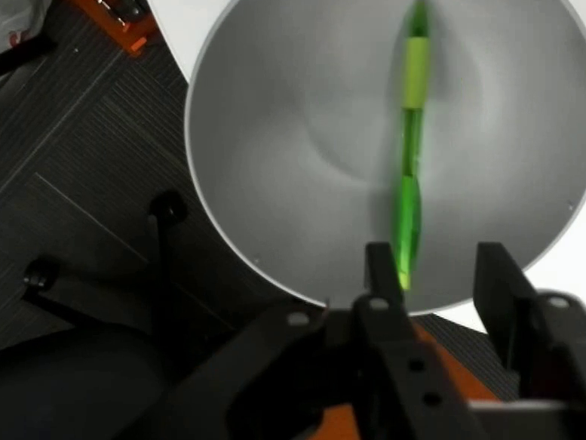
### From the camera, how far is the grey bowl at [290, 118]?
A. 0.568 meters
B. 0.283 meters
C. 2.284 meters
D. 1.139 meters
B

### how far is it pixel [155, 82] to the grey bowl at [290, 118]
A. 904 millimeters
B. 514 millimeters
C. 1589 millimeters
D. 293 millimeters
A

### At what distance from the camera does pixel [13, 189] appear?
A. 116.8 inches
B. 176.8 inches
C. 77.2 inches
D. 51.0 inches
D

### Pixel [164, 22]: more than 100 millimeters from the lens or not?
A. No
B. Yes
B

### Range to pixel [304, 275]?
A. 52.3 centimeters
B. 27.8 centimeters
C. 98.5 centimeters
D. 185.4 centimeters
B

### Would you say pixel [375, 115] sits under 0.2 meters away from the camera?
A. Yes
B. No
B

